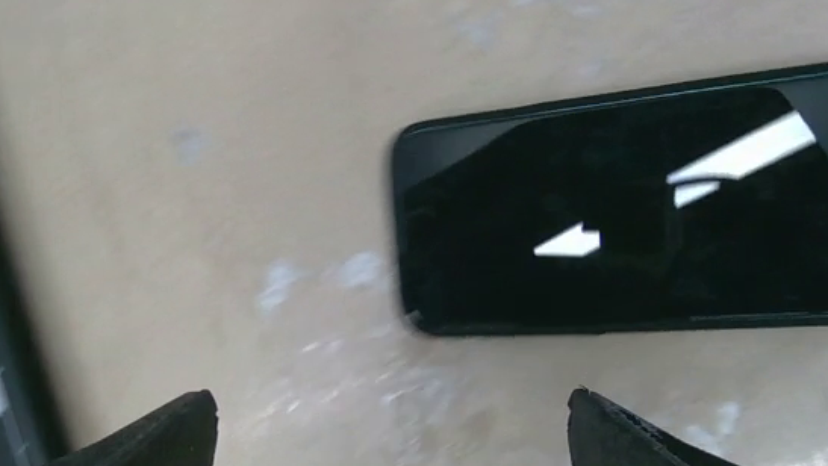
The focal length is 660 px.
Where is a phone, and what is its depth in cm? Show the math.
Pixel: (668, 208)
Edges: (639, 91), (651, 328)
Size in the image = √((651 − 639)² + (328 − 91)²) = 237 px
True size ≈ 7.4 cm
Depth = focal length × true size / size in the image = 660 × 7.4 / 237 = 20.6 cm
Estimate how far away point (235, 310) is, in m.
0.270
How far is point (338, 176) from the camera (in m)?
0.248
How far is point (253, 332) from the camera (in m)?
0.268
